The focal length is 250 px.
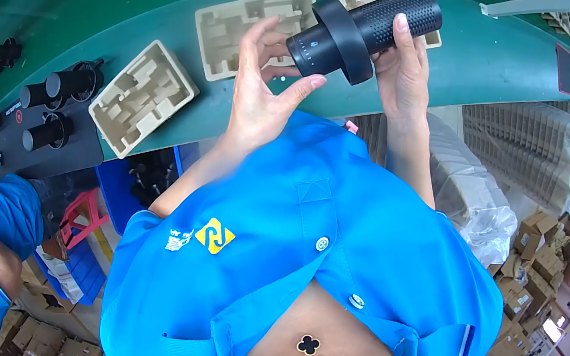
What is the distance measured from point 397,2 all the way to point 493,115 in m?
1.476

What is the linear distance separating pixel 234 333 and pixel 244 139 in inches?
7.17

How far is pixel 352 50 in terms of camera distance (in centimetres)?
19.6

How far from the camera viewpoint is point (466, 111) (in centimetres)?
130.9

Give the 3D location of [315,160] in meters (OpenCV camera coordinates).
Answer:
(0.028, -0.016, 0.222)

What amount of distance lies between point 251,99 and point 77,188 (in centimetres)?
98.9

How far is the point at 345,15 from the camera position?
184 mm

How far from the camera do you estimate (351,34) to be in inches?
7.34

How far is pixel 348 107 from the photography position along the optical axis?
56.0 cm

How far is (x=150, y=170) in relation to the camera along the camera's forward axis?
1241mm

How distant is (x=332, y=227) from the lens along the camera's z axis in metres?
0.174

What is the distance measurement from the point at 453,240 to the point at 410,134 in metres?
0.135

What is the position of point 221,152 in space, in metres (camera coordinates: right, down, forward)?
(-0.070, -0.027, 0.264)

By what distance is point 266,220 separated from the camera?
0.183m

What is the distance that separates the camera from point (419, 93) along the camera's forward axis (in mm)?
220

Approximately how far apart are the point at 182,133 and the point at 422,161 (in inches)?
20.45

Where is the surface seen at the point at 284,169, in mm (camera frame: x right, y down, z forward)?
(0, -7, 211)

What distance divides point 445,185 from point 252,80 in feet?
1.826
